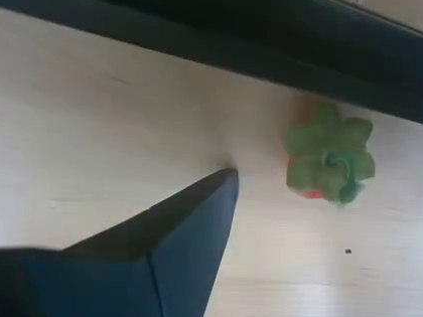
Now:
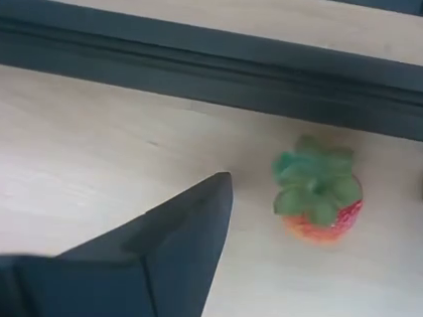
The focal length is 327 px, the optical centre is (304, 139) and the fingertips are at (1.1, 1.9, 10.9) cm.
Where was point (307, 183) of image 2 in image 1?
[321, 155]
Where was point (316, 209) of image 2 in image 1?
[330, 184]
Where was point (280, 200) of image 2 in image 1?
[293, 171]
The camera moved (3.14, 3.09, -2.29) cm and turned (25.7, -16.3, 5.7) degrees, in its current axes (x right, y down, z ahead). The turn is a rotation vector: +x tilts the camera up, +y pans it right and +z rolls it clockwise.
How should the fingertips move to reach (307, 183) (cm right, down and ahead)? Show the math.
In image 1: (321, 155)
Lens distortion: small
Corrected for the turn = (321, 155) rotated by (-25.7, 16.3, -5.7) degrees = (440, 316)
Disparity in x = 440 - 307 = 133 px
Pixels from centre = 440 - 304 = 136 px
Depth = (focal length * move right - pixels from centre * move ahead) / disparity = (327 * 3.14 - 136 * (-2.29)) / 133 = (1026.78 - (-311.44)) / 133 = 1338.22 / 133 = 10.1 cm
Right of the camera = (x - centre x) * depth / focal length = (307 - 304) * 10.1 / 327 = 0.1 cm
Down from the camera = (y - centre y) * depth / focal length = (183 - 139) * 10.1 / 327 = 1.4 cm
From the fingertips = (right, down, depth) - fingertips = (0.1, 1.4, 10.1) - (1.1, 1.9, 10.9) = (-1.0, -0.5, -0.8) cm
Would the fingertips close on that exact spot? yes
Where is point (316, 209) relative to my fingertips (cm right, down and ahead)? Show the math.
In image 1: (330, 184)
Lens distortion: small
Corrected for the turn = (330, 184) rotated by (-25.7, 16.3, -5.7) degrees = (460, 358)
Disparity in y = 358 - 209 = 149 px
Pixels from centre = 358 - 139 = 219 px
Depth = (focal length * move down - pixels from centre * move ahead) / disparity = (327 * 3.09 - 219 * (-2.29)) / 149 = (1010.43 - (-501.51)) / 149 = 1511.94 / 149 = 10.1 cm
Right of the camera = (x - centre x) * depth / focal length = (316 - 304) * 10.1 / 327 = 0.4 cm
Down from the camera = (y - centre y) * depth / focal length = (209 - 139) * 10.1 / 327 = 2.2 cm
From the fingertips = (right, down, depth) - fingertips = (0.4, 2.2, 10.1) - (1.1, 1.9, 10.9) = (-0.7, 0.3, -0.8) cm
Would the fingertips close on that exact spot? yes
